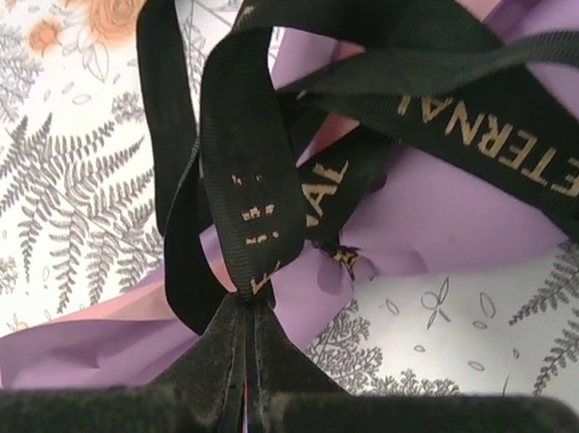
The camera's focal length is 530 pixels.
the spot at pixel (50, 263) distance from lens: 28 cm
the spot at pixel (90, 248) distance to camera: 27 cm
the spot at pixel (72, 160) observed depth: 28 cm
the spot at pixel (566, 117) camera depth: 14 cm
camera depth of the spot at pixel (463, 157): 15 cm
the spot at pixel (518, 79) depth value: 14 cm
camera range to the spot at pixel (458, 145): 15 cm
the spot at pixel (463, 157) / the spot at pixel (90, 248) distance: 20 cm
